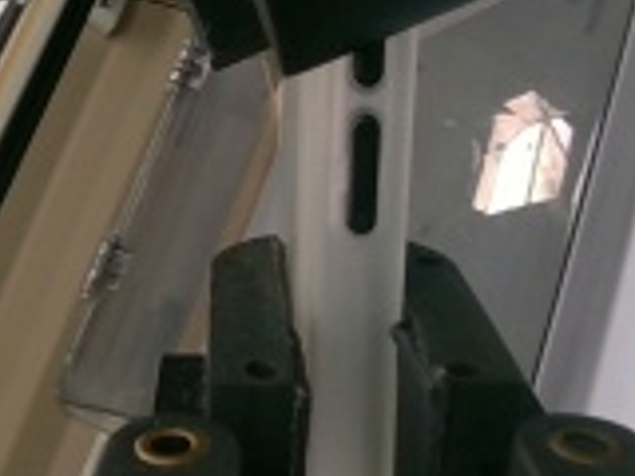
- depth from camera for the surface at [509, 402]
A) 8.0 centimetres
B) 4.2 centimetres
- A) 8.0 centimetres
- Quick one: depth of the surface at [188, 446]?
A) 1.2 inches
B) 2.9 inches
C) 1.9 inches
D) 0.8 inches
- B) 2.9 inches
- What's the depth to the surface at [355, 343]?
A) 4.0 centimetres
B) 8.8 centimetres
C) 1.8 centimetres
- B) 8.8 centimetres
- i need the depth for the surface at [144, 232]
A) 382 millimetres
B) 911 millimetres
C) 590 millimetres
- A) 382 millimetres
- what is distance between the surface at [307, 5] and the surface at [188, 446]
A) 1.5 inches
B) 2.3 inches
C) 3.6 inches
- A) 1.5 inches
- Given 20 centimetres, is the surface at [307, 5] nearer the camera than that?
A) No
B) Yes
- B) Yes
